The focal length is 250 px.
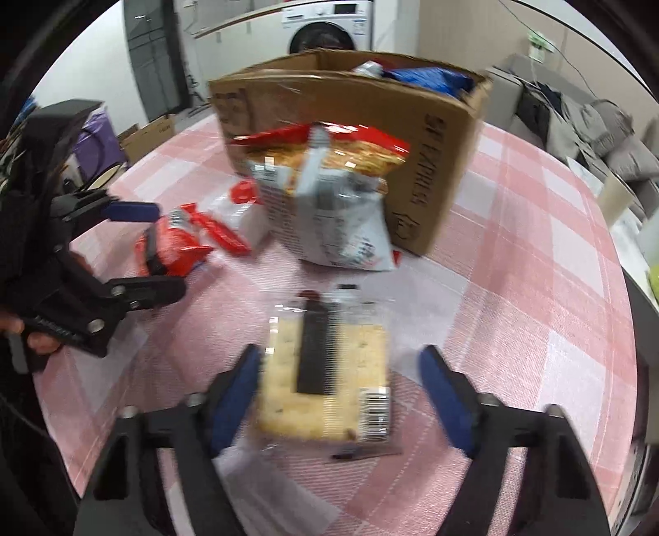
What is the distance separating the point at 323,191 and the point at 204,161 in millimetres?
284

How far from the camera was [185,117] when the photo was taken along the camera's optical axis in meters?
2.09

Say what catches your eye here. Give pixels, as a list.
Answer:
- clear-wrapped cracker pack (325, 379)

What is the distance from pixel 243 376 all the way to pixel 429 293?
0.433 feet

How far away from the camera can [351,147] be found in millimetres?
107

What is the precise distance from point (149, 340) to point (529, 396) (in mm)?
279

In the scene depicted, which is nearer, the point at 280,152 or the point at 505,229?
the point at 280,152

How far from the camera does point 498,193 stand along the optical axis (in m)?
0.24

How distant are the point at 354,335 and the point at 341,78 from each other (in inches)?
5.57

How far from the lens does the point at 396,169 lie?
0.14m

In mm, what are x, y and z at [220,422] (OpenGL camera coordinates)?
(-40, -45, -68)

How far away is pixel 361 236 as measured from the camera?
0.15 metres

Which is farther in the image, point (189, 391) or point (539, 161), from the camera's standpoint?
point (539, 161)

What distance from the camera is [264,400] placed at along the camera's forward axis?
107 millimetres

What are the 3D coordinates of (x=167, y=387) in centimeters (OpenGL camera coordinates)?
(-11.7, -6.9, -13.1)

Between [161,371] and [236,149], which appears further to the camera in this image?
[236,149]

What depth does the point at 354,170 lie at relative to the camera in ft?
0.34

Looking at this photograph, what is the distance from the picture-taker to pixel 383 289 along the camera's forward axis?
17.2 cm
